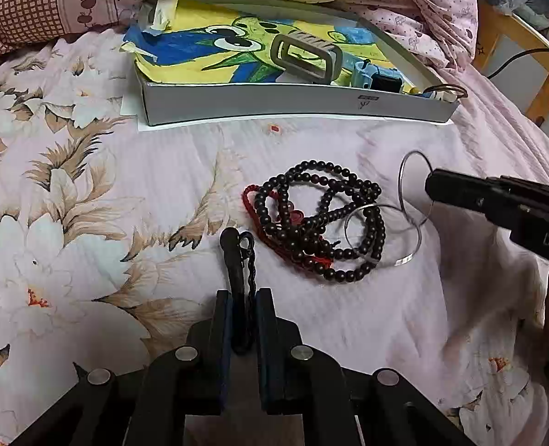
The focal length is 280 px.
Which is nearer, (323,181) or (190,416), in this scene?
(190,416)

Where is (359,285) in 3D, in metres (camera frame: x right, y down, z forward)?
(0.044, 0.032, 0.139)

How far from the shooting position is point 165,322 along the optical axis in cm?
10.7

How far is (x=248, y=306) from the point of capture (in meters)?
0.115

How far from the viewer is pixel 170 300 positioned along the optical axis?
0.113m

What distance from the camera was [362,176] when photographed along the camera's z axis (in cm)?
18.8

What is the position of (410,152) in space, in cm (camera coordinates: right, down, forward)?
(12.1, -6.1, 22.3)

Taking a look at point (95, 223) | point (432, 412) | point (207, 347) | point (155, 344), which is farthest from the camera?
point (95, 223)

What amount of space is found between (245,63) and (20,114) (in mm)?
216

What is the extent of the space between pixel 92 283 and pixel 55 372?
0.047 m

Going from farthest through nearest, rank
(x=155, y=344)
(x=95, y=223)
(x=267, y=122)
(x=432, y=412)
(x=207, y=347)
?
1. (x=267, y=122)
2. (x=95, y=223)
3. (x=155, y=344)
4. (x=207, y=347)
5. (x=432, y=412)

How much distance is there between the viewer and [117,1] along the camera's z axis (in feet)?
0.701

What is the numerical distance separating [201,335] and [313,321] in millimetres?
56

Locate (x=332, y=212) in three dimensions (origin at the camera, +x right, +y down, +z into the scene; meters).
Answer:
(0.033, -0.006, 0.161)

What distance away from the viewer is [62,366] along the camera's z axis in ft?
0.272

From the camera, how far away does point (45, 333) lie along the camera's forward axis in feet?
0.288

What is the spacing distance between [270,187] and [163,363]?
114 mm

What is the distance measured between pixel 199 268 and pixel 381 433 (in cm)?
10.0

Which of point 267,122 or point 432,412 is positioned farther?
point 267,122

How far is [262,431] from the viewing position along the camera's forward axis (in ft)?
0.296

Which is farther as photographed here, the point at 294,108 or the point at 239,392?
the point at 294,108

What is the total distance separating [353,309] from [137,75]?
190mm

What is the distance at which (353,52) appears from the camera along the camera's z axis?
324 mm
